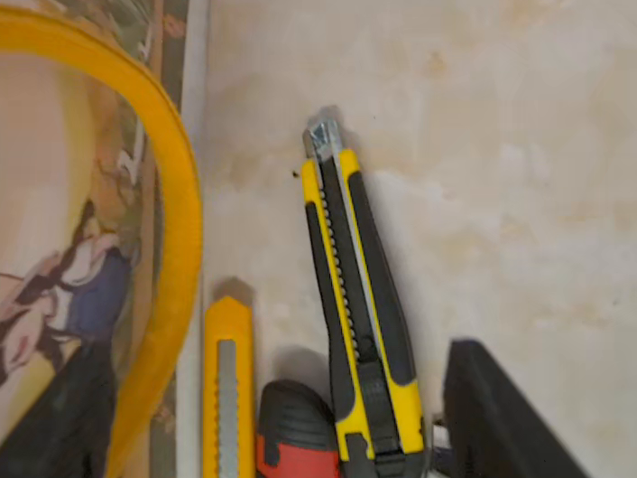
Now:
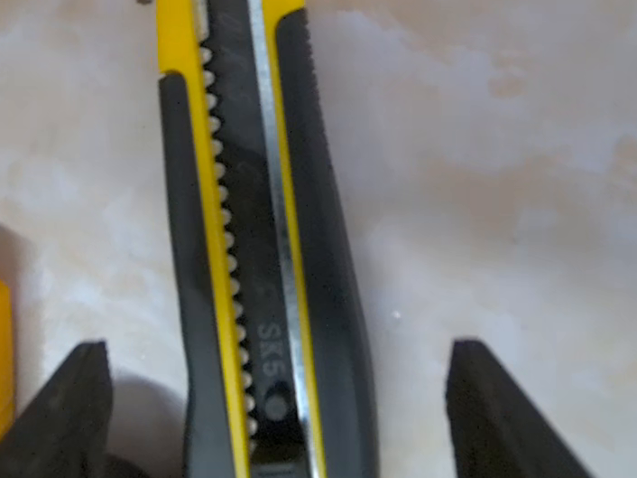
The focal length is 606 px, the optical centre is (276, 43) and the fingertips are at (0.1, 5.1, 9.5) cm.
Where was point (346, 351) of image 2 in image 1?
[397, 322]
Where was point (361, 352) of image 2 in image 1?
[403, 323]
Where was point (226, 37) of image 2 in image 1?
[330, 186]
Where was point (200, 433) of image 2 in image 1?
[335, 357]
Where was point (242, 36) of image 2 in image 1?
[336, 185]
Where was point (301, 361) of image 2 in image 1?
[375, 327]
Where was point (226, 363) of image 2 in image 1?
[344, 334]
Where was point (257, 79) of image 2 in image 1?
[344, 203]
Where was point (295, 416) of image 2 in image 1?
[374, 348]
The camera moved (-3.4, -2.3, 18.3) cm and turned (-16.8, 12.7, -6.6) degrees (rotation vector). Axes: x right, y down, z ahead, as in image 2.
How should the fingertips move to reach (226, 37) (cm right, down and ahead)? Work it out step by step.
Match in image 1: (330, 186)
Lens distortion: small, but non-square pixels can throw off triangulation
Depth ≈ 11.8 cm
Right of the camera = (x − centre x) × depth ÷ focal length = (226 − 276) × 11.8 ÷ 606 = -1.0 cm
Down from the camera = (y − centre y) × depth ÷ focal length = (37 − 43) × 11.8 ÷ 606 = -0.1 cm
Offset = (right, down, depth) − fingertips = (-1.0, -0.1, 11.8) − (0.1, 5.1, 9.5) = (-1.1, -5.2, 2.3) cm
Between the fingers? no
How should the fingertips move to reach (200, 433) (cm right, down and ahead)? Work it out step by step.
Match in image 1: (335, 357)
Lens distortion: small
With the camera's turn undone = (335, 357) rotated by (16.8, -12.7, 6.6) degrees = (177, 154)
Disparity in y = 154 − 433 = -279 px
Pixels from centre = 154 − 43 = 111 px
Depth = (focal length × move down − pixels from centre × move ahead) ÷ disparity = (606 × (-2.3) − 111 × 18.3) ÷ (-279) = (-1393.8 − 2031.3) ÷ (-279) = -3425.1 ÷ (-279) = 12.3 cm
Right of the camera ≈ -1.5 cm
Down from the camera ≈ 7.4 cm
Offset = (right, down, depth) − fingertips = (-1.5, 7.4, 12.3) − (0.1, 5.1, 9.5) = (-1.6, 2.3, 2.8) cm
Between the fingers? no
